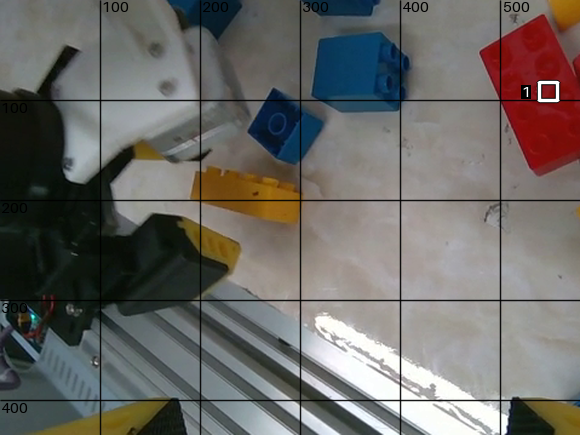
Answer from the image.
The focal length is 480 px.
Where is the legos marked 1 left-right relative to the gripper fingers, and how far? Maybe 9.0 cm to the right.
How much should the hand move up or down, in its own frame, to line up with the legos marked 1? Go 4.1 cm up.
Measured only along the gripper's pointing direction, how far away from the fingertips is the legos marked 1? Roughly 14.6 cm ahead of the tips.
